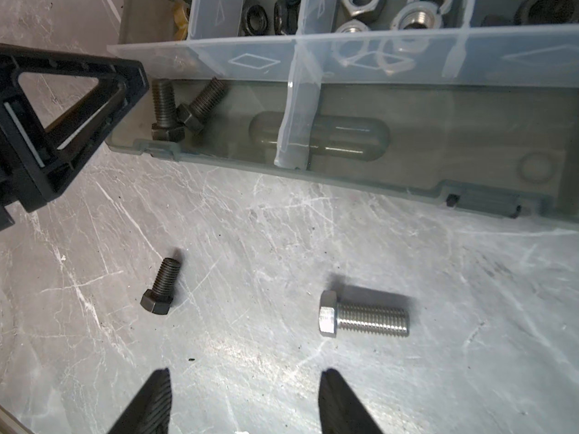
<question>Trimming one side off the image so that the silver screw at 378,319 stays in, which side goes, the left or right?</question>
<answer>left</answer>
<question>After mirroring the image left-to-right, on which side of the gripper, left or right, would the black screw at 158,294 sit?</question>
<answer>right</answer>
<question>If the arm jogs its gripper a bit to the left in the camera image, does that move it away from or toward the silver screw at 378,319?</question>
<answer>away from</answer>
